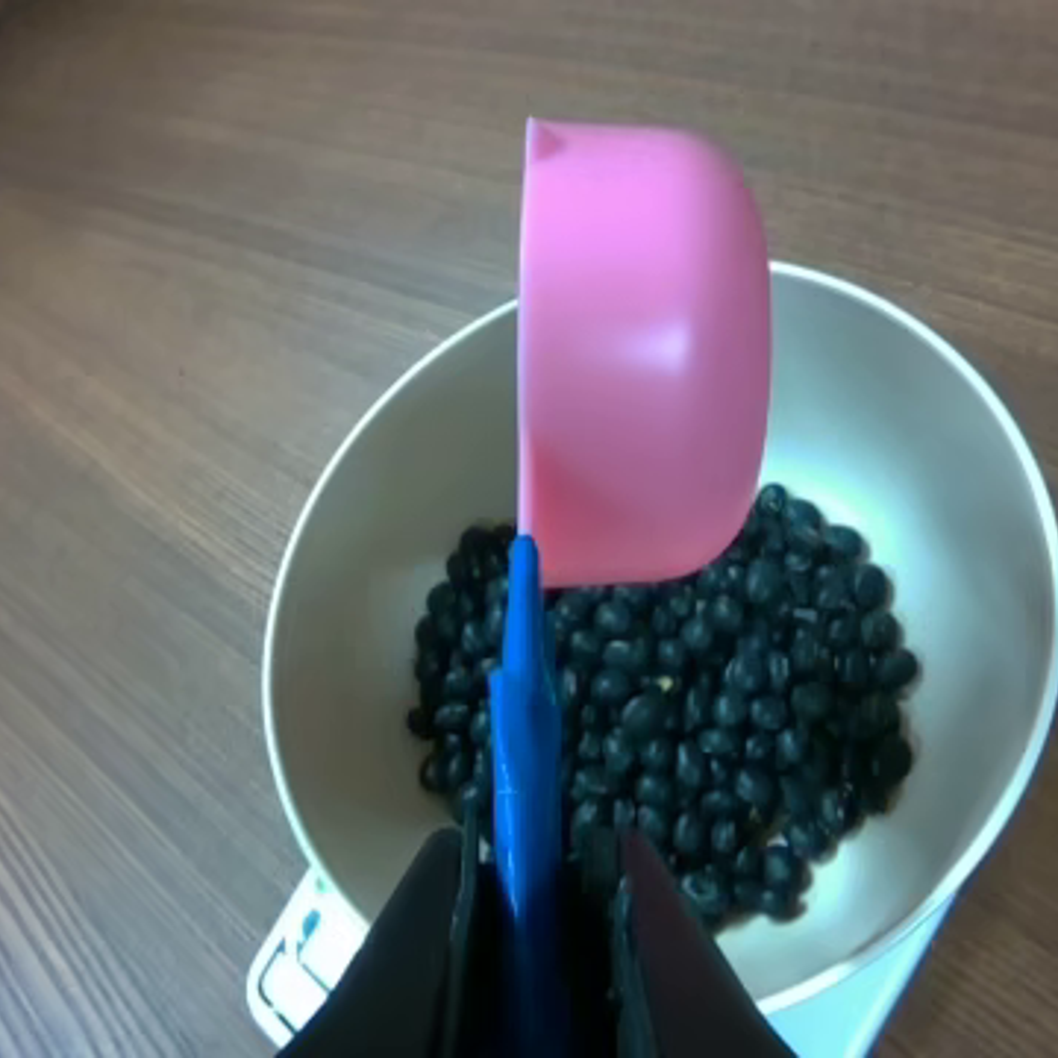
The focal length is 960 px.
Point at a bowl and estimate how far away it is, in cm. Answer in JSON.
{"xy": [891, 439], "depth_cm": 22.0}
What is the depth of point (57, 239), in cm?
53.5
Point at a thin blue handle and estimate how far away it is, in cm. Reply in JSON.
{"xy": [527, 715], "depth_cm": 8.8}
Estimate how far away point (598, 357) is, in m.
0.130
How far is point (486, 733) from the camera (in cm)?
23.9
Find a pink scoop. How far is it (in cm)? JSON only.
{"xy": [645, 310], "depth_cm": 13.0}
